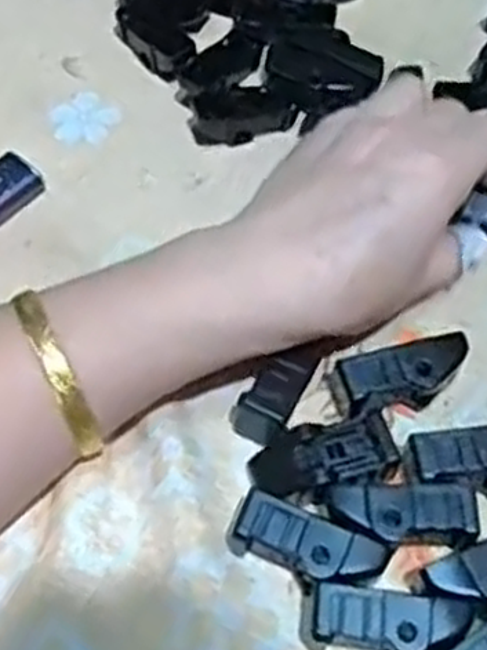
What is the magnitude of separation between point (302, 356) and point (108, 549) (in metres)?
0.093

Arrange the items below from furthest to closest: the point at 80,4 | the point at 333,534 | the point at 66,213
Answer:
the point at 80,4 → the point at 66,213 → the point at 333,534

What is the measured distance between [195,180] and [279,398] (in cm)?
11.6

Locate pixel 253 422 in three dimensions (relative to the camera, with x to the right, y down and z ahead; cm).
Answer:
(0.3, 3.5, 35.2)

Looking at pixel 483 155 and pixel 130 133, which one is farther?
pixel 130 133

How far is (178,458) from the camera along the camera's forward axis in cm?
33.8

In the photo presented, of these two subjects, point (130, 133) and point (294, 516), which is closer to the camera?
point (294, 516)

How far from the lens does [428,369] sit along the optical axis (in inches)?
13.55

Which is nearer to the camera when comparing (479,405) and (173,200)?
(479,405)

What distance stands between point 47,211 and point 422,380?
0.168 metres

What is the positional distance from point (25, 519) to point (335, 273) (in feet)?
0.438

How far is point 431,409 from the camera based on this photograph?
14.25 inches

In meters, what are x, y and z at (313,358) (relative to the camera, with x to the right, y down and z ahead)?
(0.025, 0.012, 0.350)

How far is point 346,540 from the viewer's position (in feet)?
1.042

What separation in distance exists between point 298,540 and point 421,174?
12.9cm

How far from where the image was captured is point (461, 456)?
0.330m

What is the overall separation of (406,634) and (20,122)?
26.2 centimetres

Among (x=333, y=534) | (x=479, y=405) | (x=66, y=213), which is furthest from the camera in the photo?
(x=66, y=213)

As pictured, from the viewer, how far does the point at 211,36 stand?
0.437 m

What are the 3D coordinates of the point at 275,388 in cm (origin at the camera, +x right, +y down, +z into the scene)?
(1.1, 2.2, 34.0)

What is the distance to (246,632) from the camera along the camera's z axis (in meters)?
0.315

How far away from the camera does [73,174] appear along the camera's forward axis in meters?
0.409

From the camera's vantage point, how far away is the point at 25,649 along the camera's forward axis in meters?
0.313
